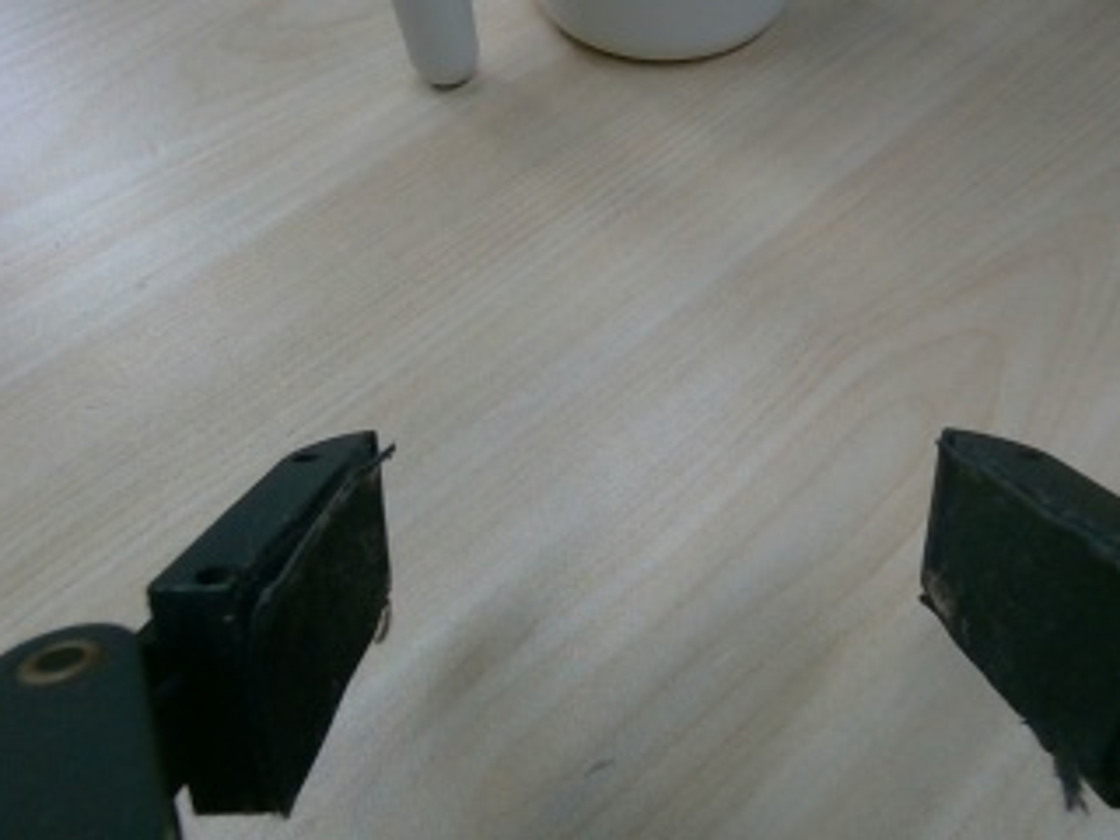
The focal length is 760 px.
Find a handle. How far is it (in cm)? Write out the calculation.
Pixel: (442, 61)
Endpoints: (407, 43), (477, 43)
Apparent size = 477 - 407 = 70 px
Real size ≈ 1.7 cm
Distance from the camera = focal length * real size / apparent size = 760 * 1.7 / 70 = 18.5 cm
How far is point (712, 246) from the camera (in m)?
0.164
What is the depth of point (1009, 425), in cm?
14.0
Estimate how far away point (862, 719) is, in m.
0.115
